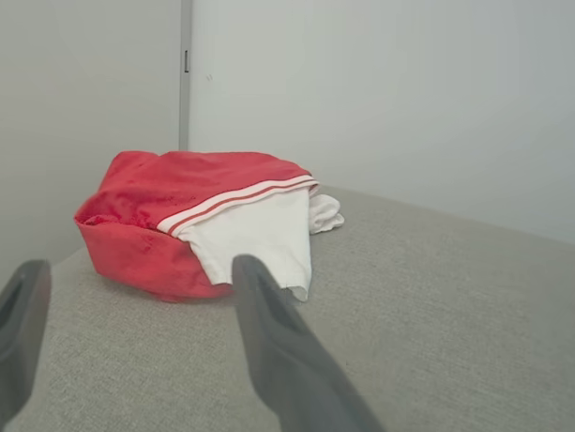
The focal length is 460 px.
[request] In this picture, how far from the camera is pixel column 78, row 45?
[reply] It's roughly 56.1 cm from the lens.
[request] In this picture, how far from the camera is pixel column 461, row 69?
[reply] It's roughly 68.2 cm from the lens.
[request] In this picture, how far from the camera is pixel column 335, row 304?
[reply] It's roughly 35.7 cm from the lens.
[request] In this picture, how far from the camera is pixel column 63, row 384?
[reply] It's roughly 25.8 cm from the lens.
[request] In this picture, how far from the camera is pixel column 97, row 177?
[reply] It's roughly 65.4 cm from the lens.
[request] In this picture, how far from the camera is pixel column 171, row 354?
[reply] It's roughly 29.2 cm from the lens.
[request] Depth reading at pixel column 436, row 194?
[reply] It's 74.7 cm away.
